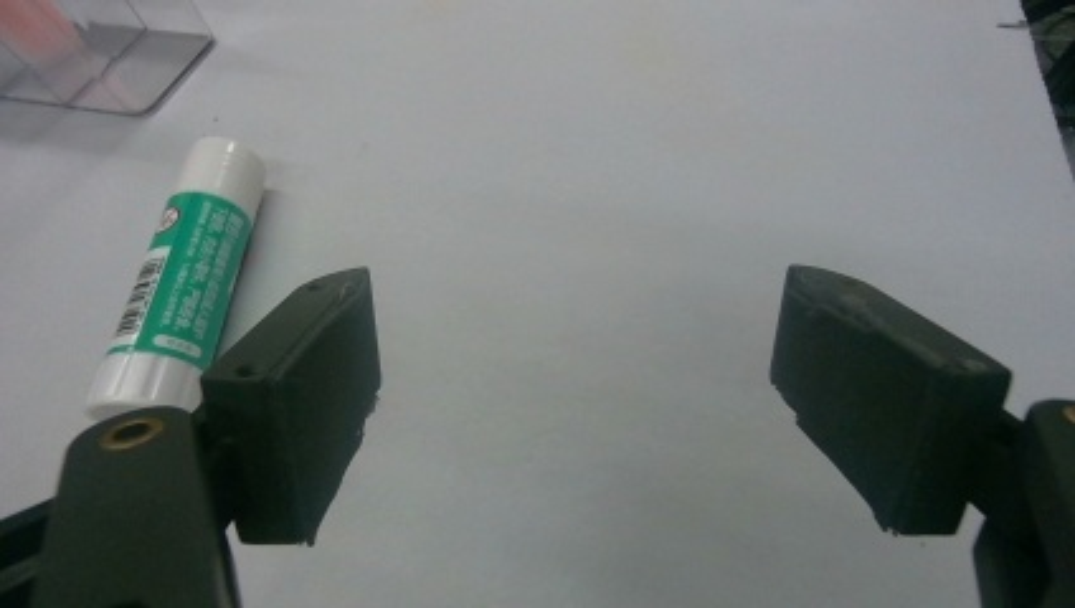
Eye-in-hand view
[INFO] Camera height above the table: 0.145 meters.
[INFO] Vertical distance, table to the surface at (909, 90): 0.000 meters.
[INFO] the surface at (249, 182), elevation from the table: 0.015 meters.
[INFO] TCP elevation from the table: 0.046 meters.
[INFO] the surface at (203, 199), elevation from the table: 0.024 meters.
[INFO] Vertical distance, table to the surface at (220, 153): 0.023 meters.
